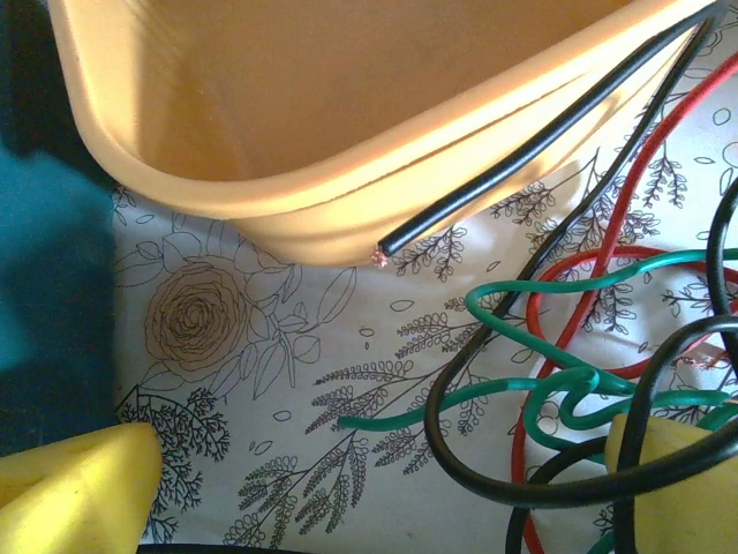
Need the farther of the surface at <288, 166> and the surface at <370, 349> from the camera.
The surface at <288, 166>
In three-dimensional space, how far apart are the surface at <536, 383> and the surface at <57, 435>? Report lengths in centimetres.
12.3 cm
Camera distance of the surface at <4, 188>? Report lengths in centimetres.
11.2 cm
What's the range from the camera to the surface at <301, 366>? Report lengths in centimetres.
13.5 cm
